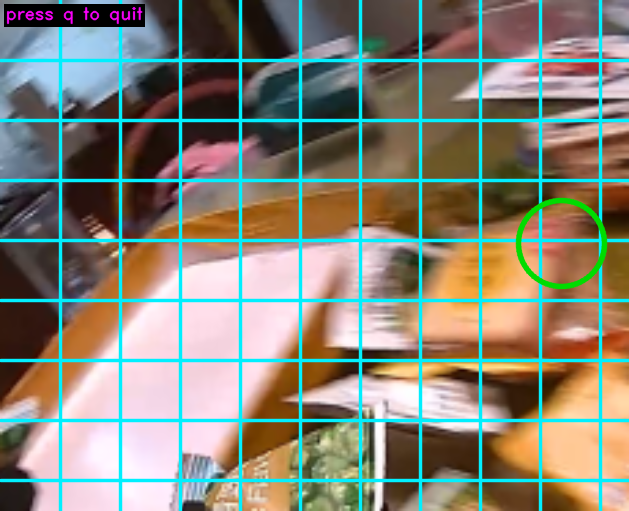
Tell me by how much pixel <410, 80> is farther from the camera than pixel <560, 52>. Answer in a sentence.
It's 17 cm deeper.
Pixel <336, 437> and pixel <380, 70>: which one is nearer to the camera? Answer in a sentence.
Pixel <336, 437> is closer.
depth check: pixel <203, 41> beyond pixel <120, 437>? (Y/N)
Y
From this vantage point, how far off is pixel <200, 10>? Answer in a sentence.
Pixel <200, 10> sits about 166 cm away.
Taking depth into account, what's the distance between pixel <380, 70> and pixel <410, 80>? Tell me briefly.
9 cm
